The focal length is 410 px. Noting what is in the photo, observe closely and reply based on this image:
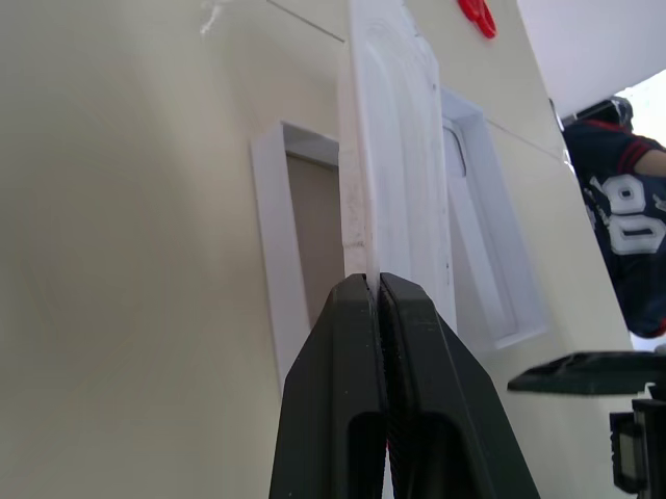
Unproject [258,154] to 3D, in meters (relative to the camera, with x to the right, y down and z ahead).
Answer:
(-0.033, -0.043, 0.180)

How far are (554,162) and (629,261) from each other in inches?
20.75

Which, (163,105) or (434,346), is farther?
(163,105)

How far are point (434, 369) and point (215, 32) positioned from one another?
0.184 m

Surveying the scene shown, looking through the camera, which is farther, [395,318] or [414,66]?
[414,66]

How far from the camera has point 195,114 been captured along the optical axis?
0.167m

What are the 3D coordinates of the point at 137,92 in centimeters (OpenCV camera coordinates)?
(-7.4, -6.0, 15.2)

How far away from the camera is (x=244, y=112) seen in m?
0.185

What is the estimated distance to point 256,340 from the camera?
0.521 feet

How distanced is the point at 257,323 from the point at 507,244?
229 mm

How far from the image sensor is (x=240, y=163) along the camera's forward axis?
0.577 ft

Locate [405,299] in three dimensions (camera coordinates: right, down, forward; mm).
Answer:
(13, 9, 77)

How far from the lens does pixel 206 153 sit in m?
0.165

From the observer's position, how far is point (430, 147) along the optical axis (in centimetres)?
16.8

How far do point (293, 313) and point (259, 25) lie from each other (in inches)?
5.87

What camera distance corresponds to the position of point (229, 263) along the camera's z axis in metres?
0.159

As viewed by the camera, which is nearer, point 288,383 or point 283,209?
point 288,383

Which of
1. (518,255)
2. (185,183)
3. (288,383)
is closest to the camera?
(288,383)

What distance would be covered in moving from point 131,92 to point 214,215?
54 mm

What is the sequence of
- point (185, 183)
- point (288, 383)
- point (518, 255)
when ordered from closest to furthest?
point (288, 383), point (185, 183), point (518, 255)

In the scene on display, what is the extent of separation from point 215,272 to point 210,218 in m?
0.022

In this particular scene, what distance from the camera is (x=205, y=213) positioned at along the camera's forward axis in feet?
0.518

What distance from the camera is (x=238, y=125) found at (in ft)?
0.593
